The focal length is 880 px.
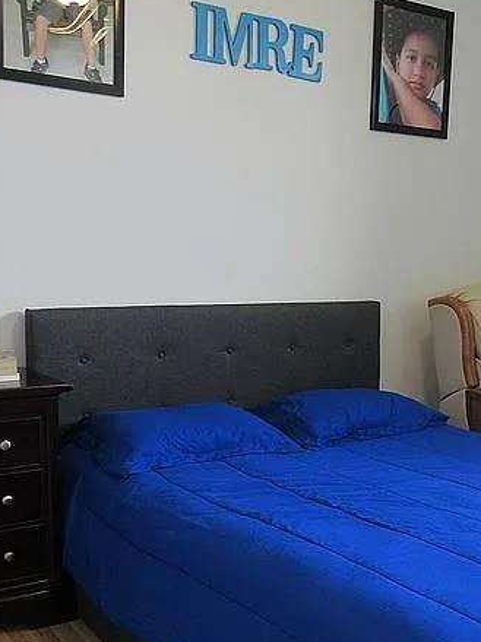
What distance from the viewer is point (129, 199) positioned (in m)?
3.39

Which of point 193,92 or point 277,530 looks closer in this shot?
point 277,530

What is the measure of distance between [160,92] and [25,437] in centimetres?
142

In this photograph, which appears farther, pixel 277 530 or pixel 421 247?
pixel 421 247

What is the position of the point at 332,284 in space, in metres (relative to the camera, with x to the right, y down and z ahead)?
(0.41, -0.16, 3.91)

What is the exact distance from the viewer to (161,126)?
343 centimetres

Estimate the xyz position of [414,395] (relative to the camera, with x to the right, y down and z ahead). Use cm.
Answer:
(84, 36, 422)

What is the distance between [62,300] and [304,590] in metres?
1.73

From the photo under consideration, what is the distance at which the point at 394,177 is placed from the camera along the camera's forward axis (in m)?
4.05

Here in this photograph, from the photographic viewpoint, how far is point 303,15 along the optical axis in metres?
3.72

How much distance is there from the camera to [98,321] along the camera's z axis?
10.7 feet

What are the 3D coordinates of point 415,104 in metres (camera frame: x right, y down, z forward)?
(0.80, -0.99, 4.06)

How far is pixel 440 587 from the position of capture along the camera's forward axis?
6.02 ft

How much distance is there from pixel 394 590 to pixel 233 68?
2.37m

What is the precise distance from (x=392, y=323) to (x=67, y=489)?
71.2 inches

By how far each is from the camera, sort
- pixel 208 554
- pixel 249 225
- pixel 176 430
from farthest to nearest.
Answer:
pixel 249 225
pixel 176 430
pixel 208 554

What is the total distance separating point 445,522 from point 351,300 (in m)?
1.77

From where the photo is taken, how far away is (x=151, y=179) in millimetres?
3425

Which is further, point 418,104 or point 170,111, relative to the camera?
point 418,104

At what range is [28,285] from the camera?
321 cm

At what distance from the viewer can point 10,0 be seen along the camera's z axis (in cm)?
310

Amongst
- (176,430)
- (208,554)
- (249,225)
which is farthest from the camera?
(249,225)

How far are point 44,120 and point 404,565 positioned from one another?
2061 mm
